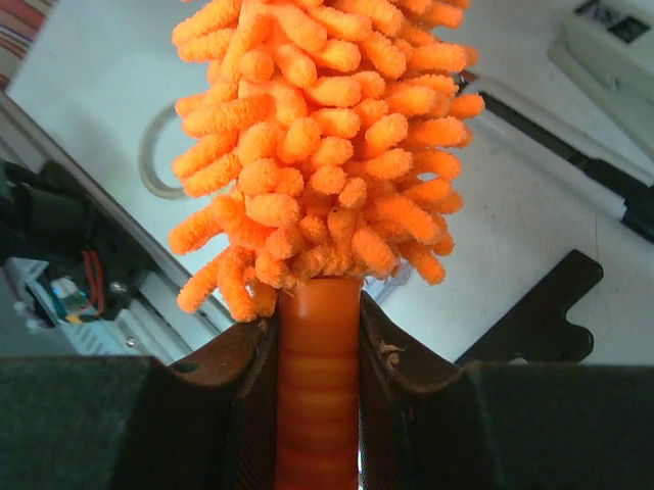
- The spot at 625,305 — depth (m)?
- About 0.220 m
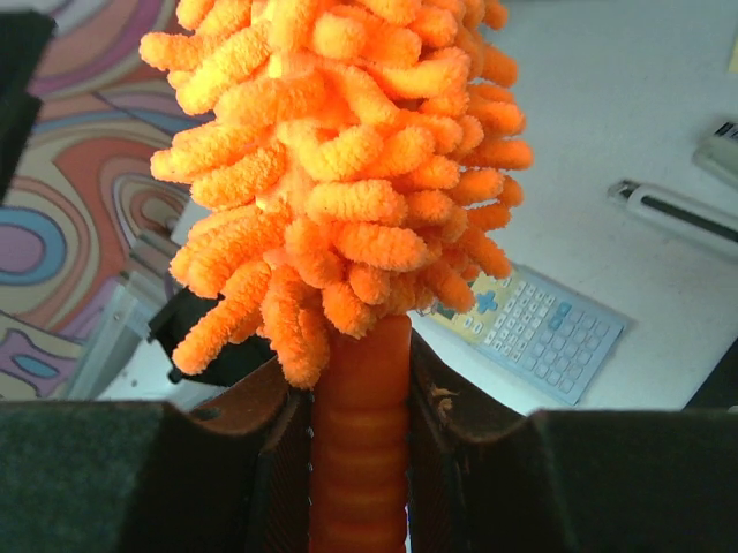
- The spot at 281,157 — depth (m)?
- About 0.095 m
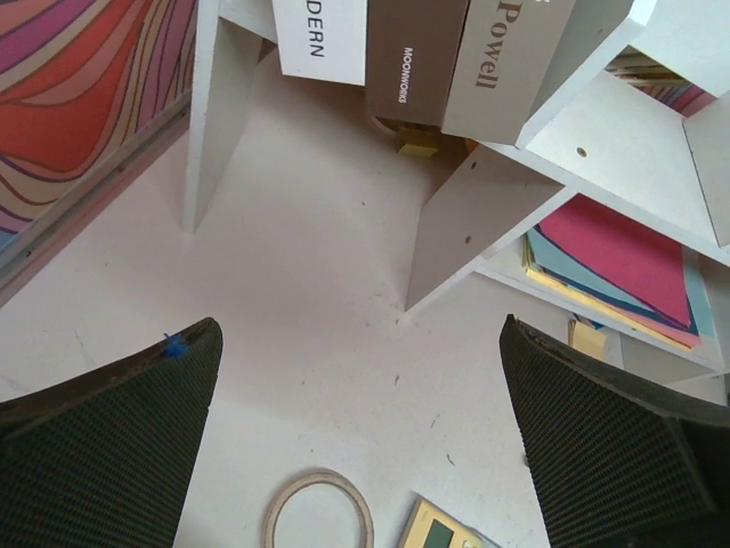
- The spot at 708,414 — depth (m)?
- About 0.069 m
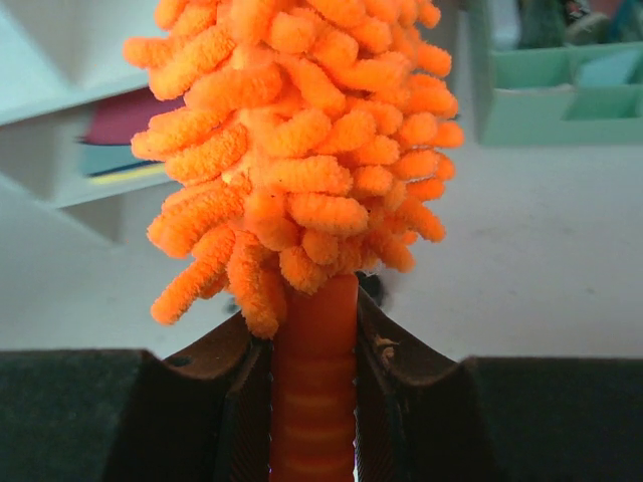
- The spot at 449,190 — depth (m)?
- About 0.493 m
